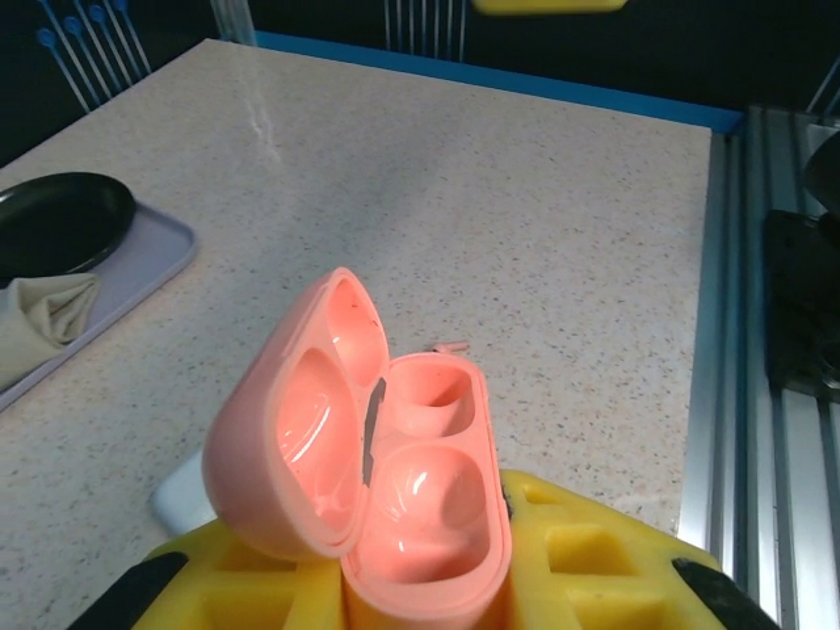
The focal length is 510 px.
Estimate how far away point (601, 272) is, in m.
0.43
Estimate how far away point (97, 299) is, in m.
0.41
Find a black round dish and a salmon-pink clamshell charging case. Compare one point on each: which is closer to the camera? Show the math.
Black round dish: at (66, 222), depth ≈ 46.3 cm
Salmon-pink clamshell charging case: at (328, 466), depth ≈ 6.8 cm
Compare the depths: 6.8 < 46.3
Closer to the camera: salmon-pink clamshell charging case
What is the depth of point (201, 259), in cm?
44.9
